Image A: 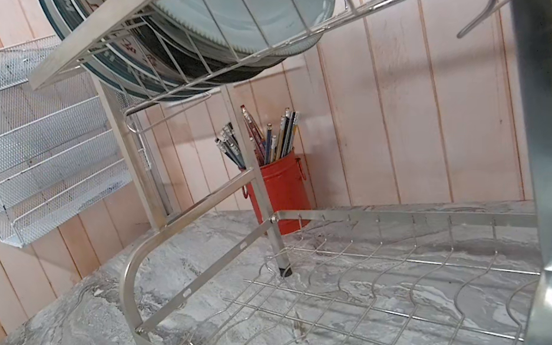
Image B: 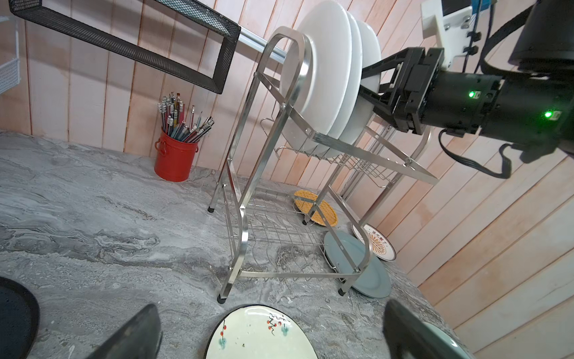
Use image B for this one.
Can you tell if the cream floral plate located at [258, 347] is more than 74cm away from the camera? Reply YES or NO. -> NO
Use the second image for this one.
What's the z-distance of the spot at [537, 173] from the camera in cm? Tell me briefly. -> Somewhere near 66.3cm.
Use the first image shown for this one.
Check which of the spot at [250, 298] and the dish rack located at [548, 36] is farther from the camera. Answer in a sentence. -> It would be the spot at [250, 298].
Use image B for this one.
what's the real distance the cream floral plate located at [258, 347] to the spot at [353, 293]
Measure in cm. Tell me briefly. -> Looks like 31.9cm.
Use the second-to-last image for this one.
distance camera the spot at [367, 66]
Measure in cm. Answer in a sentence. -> That's 64.3cm.
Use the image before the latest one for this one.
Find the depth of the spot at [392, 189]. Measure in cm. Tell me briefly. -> 68.4cm from the camera.
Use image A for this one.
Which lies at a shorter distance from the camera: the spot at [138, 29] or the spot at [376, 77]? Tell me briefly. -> The spot at [138, 29], it seems.
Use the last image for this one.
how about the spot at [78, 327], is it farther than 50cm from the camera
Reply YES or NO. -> NO
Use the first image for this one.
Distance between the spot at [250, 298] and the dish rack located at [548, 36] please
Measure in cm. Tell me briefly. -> Close to 42.3cm.
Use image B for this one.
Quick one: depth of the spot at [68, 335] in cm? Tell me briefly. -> Roughly 26.5cm from the viewpoint.
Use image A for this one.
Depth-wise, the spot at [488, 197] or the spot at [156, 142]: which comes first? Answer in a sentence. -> The spot at [488, 197] is closer.
